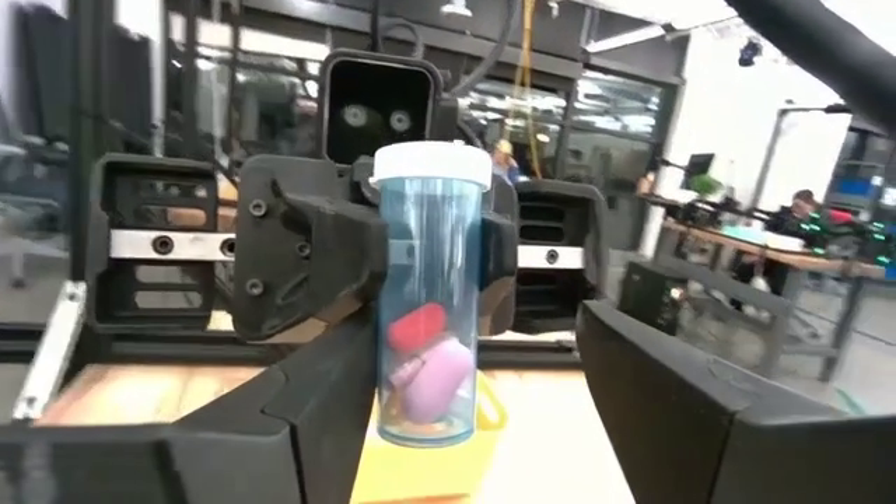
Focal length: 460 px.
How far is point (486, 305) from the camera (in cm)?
10.8
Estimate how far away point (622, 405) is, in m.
0.087
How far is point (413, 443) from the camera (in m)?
0.092
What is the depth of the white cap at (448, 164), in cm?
9.9
